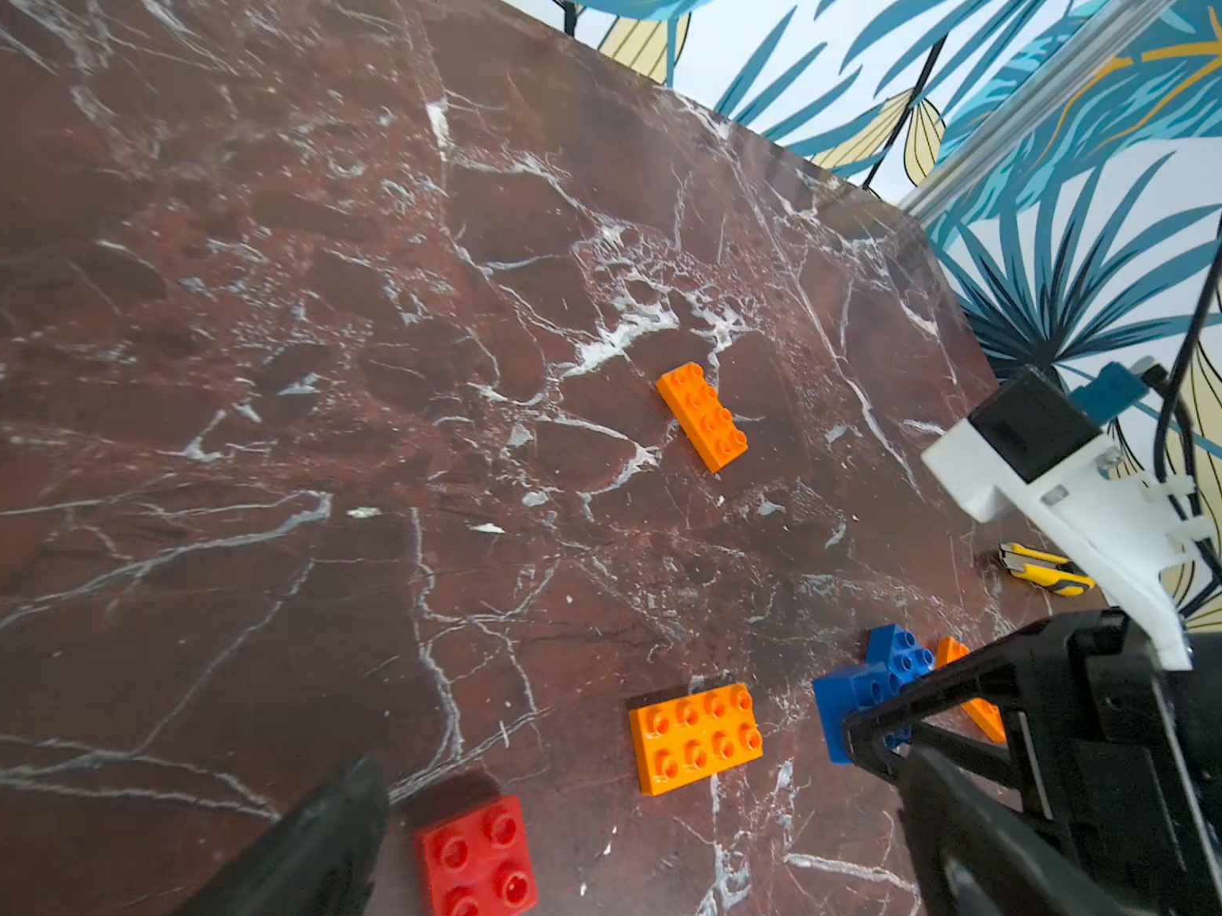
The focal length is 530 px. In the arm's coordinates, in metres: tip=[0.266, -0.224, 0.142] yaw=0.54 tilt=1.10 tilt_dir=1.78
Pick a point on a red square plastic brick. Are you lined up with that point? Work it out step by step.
Red square plastic brick: at (471, 853)
Spot straight below the gripper: (443, 793)
Gap right in the image: about 0.006 m
Gap up in the image: about -0.015 m
Image right, in the arm's axes = (cos(yaw), sin(yaw)) = (cos(0.54), sin(0.54)) = (0.858, 0.514)
Image up, in the arm's axes = (-sin(yaw), cos(yaw)) = (-0.514, 0.858)
Move = gap right * image right + gap up * image up = 0.006 * (0.858, 0.514) + (-0.015) * (-0.514, 0.858) = (0.013, -0.010) m
Target = tip + move = (0.266, -0.224) + (0.013, -0.010) = (0.279, -0.234) m
Distance to move = sqrt(0.013^2 + (-0.010)^2) = 0.016 m
Lined up (within 0.02 m)? 0.016 < 0.02, so yes
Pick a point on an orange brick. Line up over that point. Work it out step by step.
Orange brick: at (698, 737)
Spot straight below the gripper: (443, 793)
Gap right in the image: about 0.105 m
Gap up in the image: about 0.022 m
Image right, in the arm's axes = (cos(yaw), sin(yaw)) = (cos(0.54), sin(0.54)) = (0.858, 0.514)
Image up, in the arm's axes = (-sin(yaw), cos(yaw)) = (-0.514, 0.858)
Move = gap right * image right + gap up * image up = 0.105 * (0.858, 0.514) + 0.022 * (-0.514, 0.858) = (0.079, 0.073) m
Target = tip + move = (0.266, -0.224) + (0.079, 0.073) = (0.345, -0.151) m
Distance to move = sqrt(0.079^2 + 0.073^2) = 0.108 m
Lined up before moving (within 0.02 m)? 0.108 >= 0.02, so no
